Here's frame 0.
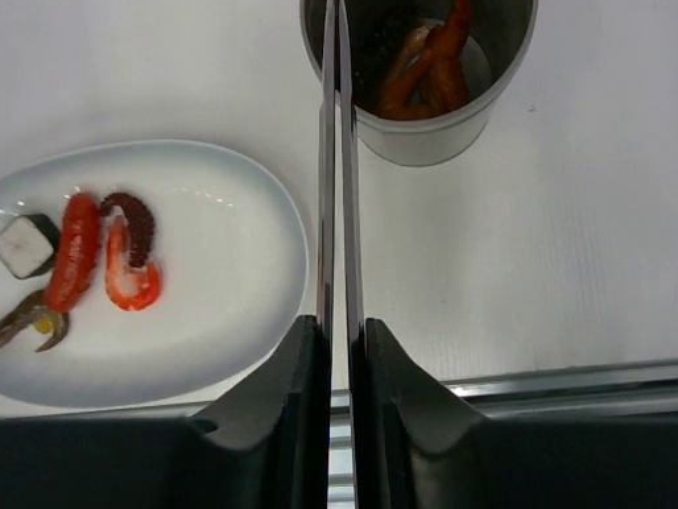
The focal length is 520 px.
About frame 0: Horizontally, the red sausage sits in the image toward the left.
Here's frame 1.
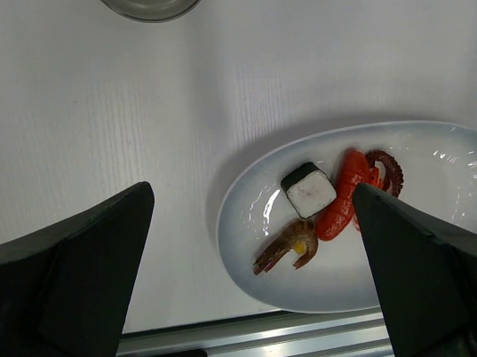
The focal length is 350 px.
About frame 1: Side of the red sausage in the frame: right.
